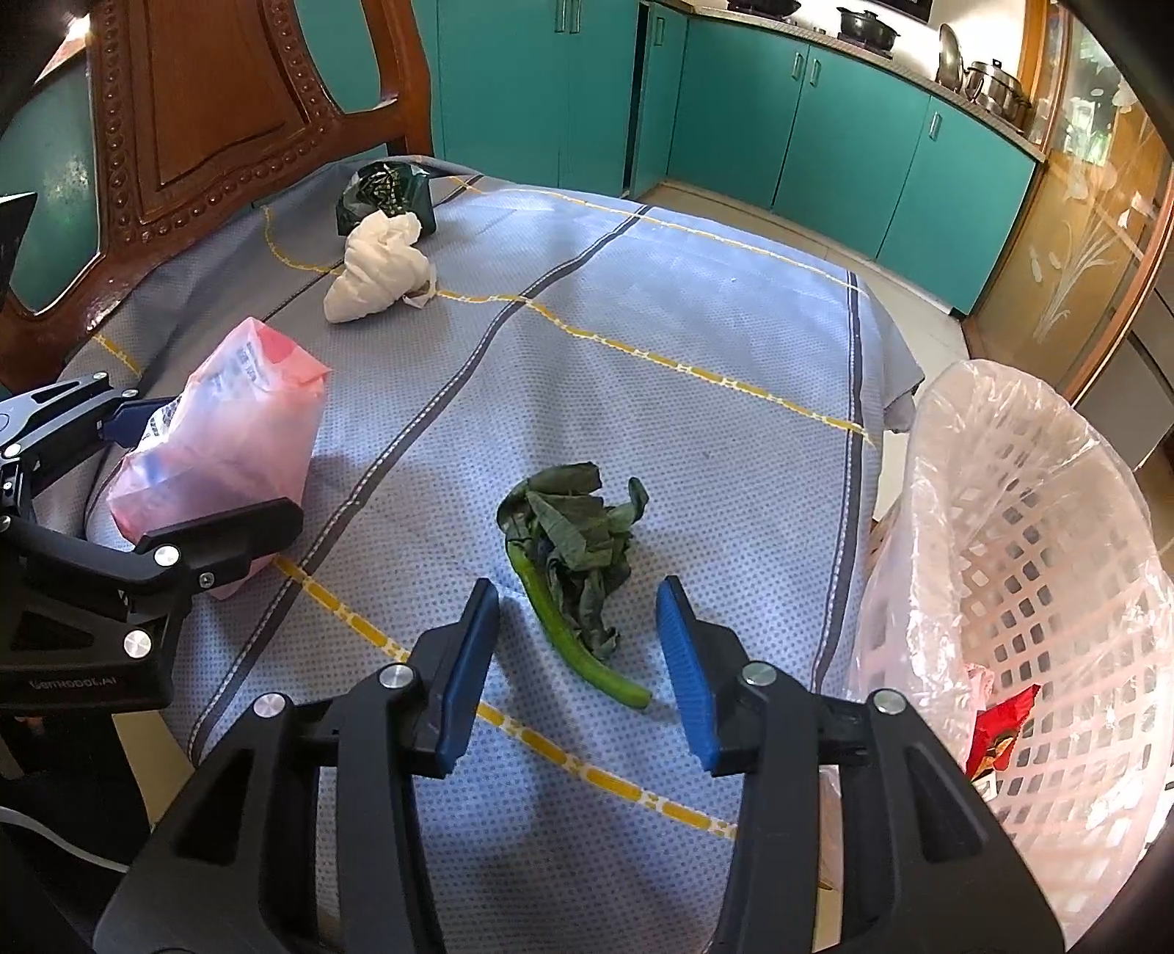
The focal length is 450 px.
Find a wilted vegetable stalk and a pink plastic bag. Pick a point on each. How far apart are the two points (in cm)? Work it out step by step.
Wilted vegetable stalk: pixel (564, 541), depth ≈ 11.2 cm
Pink plastic bag: pixel (234, 442), depth ≈ 10.2 cm
Gap across the image ≈ 9.9 cm
Depth gap = 11.2 - 10.2 = 1.0 cm
Total distance = sqrt(gap across the image^2 + depth gap^2) = sqrt(9.9^2 + 1.0^2) = 10.0 cm
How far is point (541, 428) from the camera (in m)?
0.166
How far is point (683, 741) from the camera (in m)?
0.102
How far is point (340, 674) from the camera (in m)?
0.111
